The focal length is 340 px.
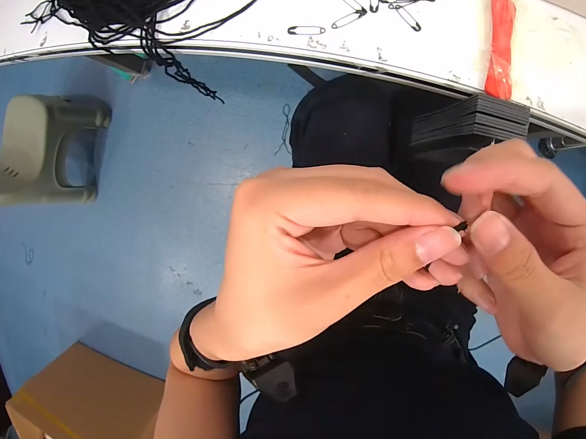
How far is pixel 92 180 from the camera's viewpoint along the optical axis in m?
0.914

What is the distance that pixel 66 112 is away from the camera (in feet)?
2.467

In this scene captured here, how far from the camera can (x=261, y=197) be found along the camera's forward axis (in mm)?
119

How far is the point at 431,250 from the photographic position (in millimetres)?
113

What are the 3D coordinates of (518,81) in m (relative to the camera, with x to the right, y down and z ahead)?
(0.119, -0.077, 0.141)

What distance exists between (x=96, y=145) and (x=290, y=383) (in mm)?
1008

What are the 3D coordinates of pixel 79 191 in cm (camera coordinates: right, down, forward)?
(-66.0, -7.9, 86.9)

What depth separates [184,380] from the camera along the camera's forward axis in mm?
282

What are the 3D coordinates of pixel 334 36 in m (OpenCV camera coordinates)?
(0.017, -0.091, 0.149)

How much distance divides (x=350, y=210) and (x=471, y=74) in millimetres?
105

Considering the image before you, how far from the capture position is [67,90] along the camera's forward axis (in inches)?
35.09

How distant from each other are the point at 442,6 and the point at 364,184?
0.116 m

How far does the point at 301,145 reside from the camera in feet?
1.657

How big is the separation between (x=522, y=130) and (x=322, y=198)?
111mm

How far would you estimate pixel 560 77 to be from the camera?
136 mm

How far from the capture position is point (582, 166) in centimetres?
77.4
